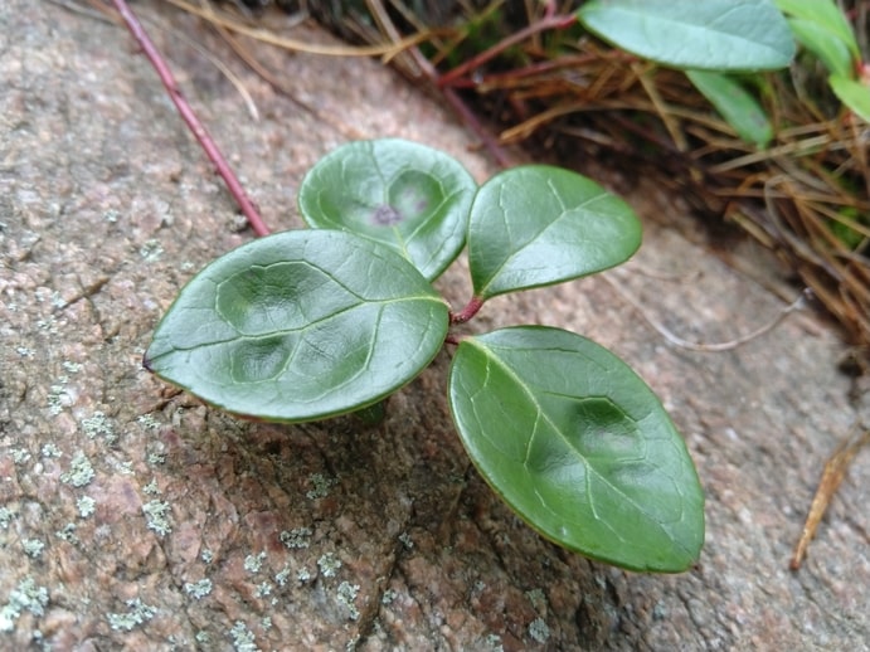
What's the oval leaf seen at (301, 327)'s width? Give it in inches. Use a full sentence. Side to side, the width of the oval leaf seen at (301, 327) is about 0.6 in.
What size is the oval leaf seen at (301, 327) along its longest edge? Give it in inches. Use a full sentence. Judging from the image, the oval leaf seen at (301, 327) is about 1.0 in long.
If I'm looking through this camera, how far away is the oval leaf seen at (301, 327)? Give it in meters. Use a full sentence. The oval leaf seen at (301, 327) lies at roughly 0.089 m from the camera.
